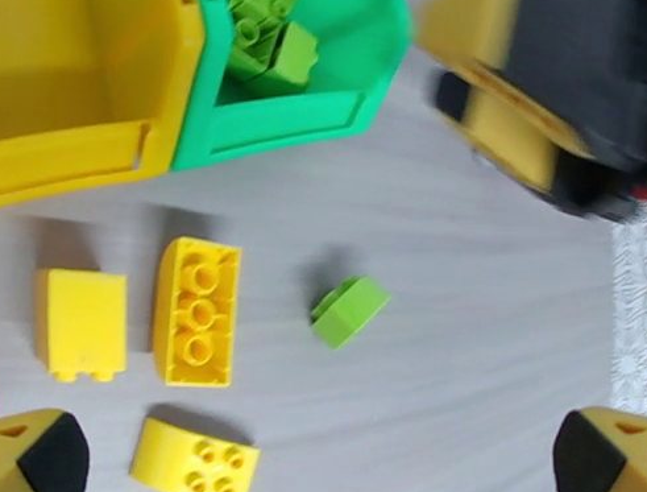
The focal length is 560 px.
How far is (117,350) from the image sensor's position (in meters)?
0.205

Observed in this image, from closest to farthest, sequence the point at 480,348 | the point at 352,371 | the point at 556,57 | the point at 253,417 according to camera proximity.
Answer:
the point at 556,57
the point at 253,417
the point at 352,371
the point at 480,348

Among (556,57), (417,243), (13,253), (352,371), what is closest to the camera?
(556,57)

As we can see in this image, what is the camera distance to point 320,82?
0.297m

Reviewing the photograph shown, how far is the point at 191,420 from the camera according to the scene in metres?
0.258

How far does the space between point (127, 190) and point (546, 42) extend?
7.48 inches

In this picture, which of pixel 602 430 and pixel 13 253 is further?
pixel 13 253

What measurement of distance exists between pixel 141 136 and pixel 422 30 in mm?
112

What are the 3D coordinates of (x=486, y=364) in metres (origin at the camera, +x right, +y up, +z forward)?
(0.132, -0.097, 0.428)

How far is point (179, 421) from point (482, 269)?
0.274 metres

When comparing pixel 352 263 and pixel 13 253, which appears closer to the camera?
pixel 13 253

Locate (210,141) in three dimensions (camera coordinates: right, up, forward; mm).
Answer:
(-48, 44, 228)

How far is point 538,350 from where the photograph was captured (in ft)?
1.604

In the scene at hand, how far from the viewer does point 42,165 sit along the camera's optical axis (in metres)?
0.178

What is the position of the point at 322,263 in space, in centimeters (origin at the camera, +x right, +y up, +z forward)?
(-0.1, -1.0, 32.1)

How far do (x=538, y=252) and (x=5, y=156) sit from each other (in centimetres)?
45.9

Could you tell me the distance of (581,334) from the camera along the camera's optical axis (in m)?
0.566

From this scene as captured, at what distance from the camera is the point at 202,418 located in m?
0.262

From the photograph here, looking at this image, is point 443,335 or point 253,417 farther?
point 443,335

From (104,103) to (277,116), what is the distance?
79 millimetres

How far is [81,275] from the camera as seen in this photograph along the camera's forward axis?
7.73 inches

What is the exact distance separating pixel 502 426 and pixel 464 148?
0.784 feet

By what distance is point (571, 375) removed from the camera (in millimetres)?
542
